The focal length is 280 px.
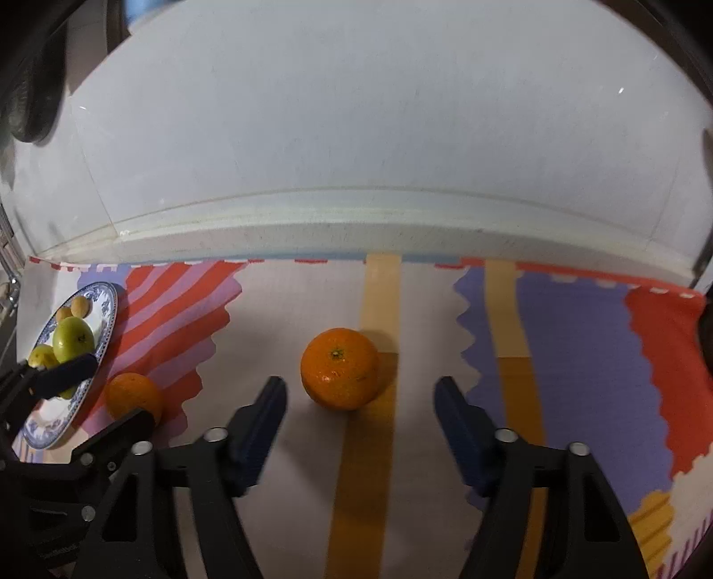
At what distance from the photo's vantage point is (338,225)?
0.187m

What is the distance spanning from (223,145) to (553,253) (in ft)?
0.858

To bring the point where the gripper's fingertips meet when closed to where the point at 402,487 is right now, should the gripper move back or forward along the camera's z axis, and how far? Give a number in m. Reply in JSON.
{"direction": "back", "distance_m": 0.020}

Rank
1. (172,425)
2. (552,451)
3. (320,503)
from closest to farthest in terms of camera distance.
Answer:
(552,451)
(320,503)
(172,425)

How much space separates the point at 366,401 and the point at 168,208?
0.803 feet

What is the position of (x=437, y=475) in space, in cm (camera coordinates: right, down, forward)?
(3.7, 8.2, 11.1)

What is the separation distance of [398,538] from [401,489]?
26mm

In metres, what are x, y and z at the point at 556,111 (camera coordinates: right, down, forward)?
(0.125, -0.124, 0.106)

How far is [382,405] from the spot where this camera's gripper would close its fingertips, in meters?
0.021

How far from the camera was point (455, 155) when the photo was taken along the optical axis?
0.492ft

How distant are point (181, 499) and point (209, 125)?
0.243 m

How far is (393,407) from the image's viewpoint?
0.138 metres

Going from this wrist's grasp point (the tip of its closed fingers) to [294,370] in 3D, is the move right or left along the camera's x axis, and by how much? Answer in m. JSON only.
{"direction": "left", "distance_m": 0.040}

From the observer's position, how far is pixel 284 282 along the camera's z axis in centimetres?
19.8

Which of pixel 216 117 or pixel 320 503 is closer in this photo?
pixel 320 503

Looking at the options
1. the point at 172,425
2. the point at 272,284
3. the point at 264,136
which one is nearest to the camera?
the point at 172,425

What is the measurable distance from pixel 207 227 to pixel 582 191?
302mm

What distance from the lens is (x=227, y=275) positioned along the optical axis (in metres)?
0.207

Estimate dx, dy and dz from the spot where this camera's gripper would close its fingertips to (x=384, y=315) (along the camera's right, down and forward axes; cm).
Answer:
(1.4, -3.1, 4.7)

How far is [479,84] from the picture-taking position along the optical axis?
0.362 ft

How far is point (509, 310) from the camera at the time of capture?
0.562ft

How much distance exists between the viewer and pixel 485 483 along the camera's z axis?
6.1 centimetres

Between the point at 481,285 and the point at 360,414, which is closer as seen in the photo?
the point at 360,414

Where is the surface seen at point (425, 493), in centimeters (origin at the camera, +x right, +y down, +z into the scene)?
(3.1, 8.8, 10.5)

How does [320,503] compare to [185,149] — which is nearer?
[320,503]

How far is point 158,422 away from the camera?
0.125 meters

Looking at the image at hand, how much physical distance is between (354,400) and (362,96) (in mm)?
170
